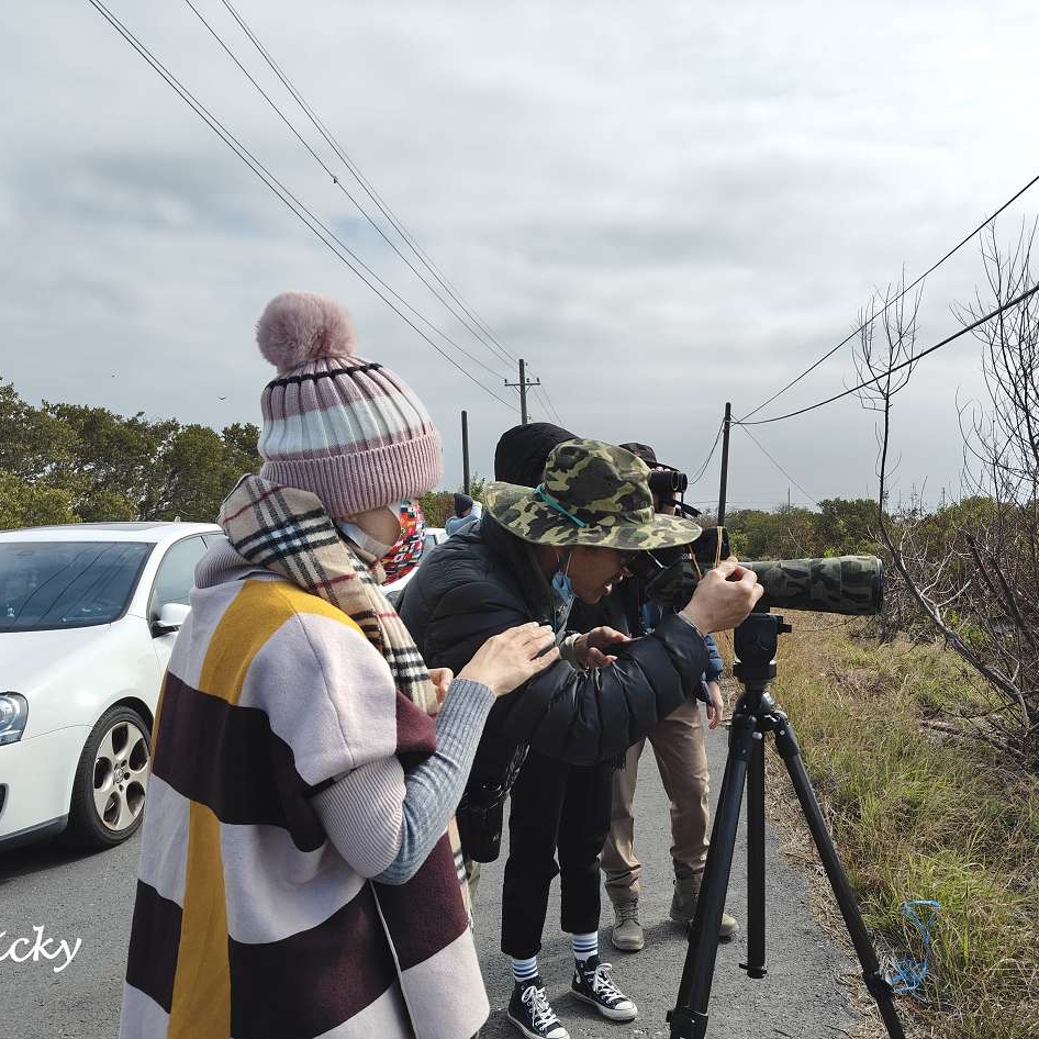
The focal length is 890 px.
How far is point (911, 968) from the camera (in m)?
2.959
